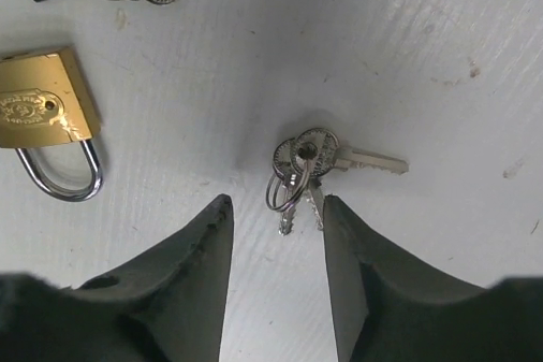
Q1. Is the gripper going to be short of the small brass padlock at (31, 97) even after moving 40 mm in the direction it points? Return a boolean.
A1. false

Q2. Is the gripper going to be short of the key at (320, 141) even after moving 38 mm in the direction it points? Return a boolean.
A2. false

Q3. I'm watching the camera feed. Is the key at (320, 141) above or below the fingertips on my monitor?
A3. In the picture, the key at (320, 141) is above the fingertips.

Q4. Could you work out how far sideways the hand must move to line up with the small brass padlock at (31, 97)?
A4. The left/right gap between the gripper fingers and the small brass padlock at (31, 97) measures 3 in left.

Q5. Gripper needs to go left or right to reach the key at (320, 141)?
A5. The side of the gripper that the key at (320, 141) is on is the right.

